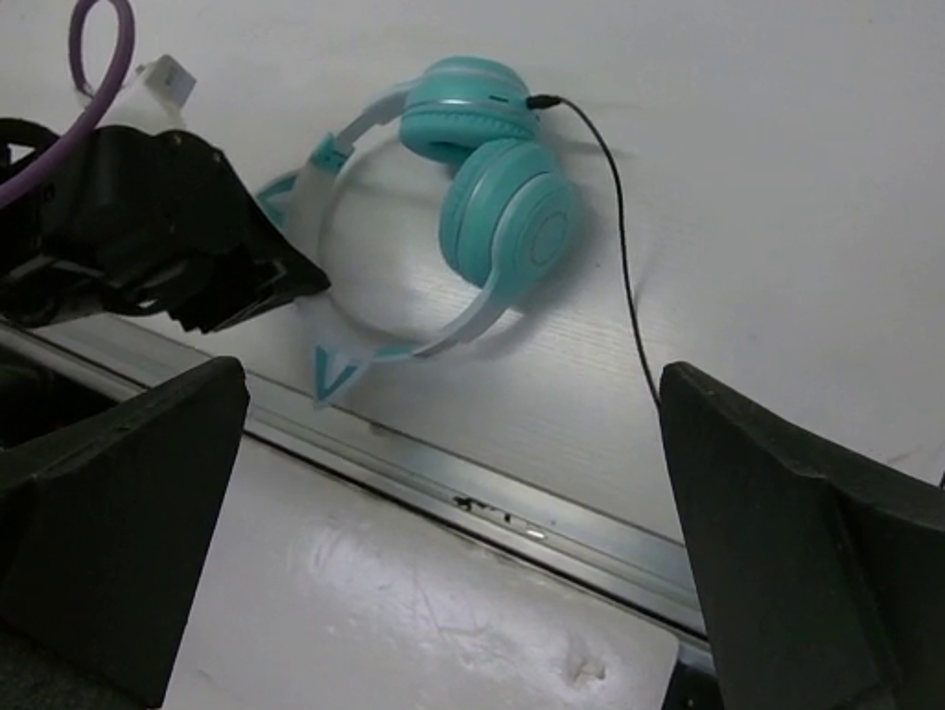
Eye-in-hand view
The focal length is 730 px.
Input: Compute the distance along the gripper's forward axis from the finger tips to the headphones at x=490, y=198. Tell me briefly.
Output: 207 mm from the fingertips.
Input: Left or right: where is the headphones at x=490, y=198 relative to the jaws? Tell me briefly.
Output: The headphones at x=490, y=198? right.
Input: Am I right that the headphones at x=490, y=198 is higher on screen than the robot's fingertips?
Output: Yes.
